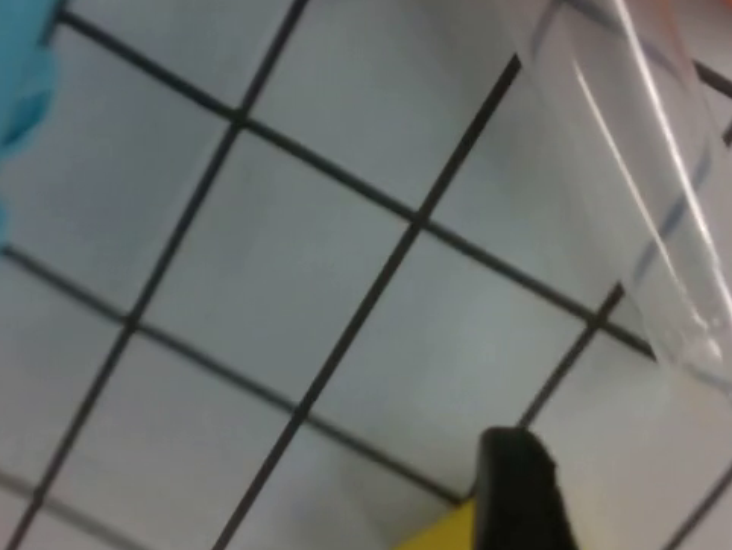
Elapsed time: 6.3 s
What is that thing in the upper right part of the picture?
It is a clear, shiny, tube-like object that narrows toward its lower end.
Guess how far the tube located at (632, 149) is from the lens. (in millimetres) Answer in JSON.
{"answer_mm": 179}
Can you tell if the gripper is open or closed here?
Not clearly visible
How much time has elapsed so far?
The elapsed time is 6.3 seconds.
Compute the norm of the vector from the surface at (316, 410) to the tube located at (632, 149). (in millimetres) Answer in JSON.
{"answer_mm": 84}
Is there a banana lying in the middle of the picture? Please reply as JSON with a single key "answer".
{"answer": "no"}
